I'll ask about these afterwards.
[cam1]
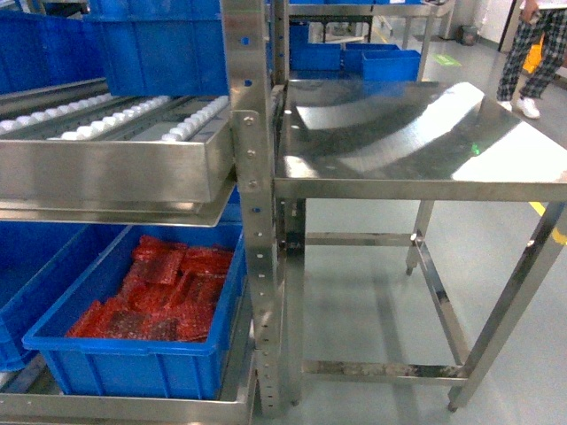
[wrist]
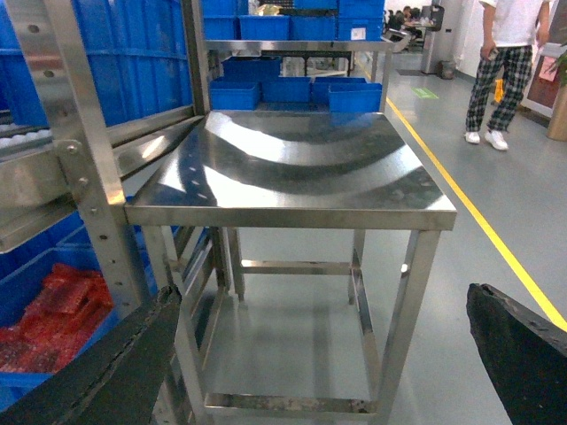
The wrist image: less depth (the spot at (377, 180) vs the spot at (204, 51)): the spot at (377, 180)
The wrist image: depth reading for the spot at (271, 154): 0.80 m
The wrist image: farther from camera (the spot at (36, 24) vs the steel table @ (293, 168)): the steel table @ (293, 168)
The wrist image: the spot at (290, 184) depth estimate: 0.66 m
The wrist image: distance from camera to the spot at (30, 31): 0.42 m
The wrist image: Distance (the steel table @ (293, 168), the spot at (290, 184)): 0.08 m
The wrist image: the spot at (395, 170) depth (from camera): 0.72 m
